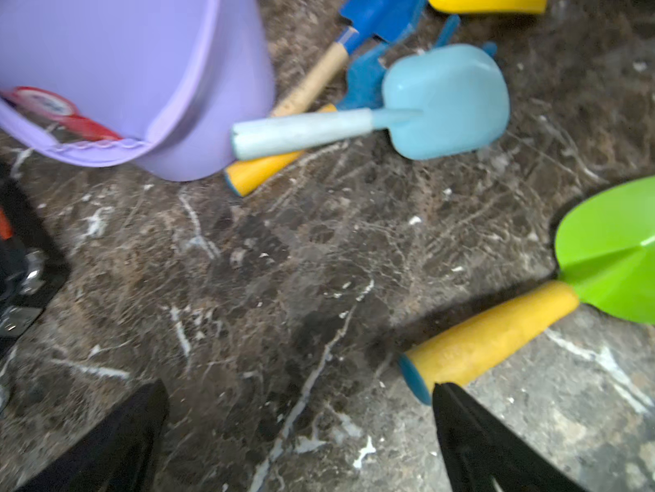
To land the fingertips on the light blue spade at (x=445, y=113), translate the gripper 110mm to the right, 73mm up and 161mm forward.
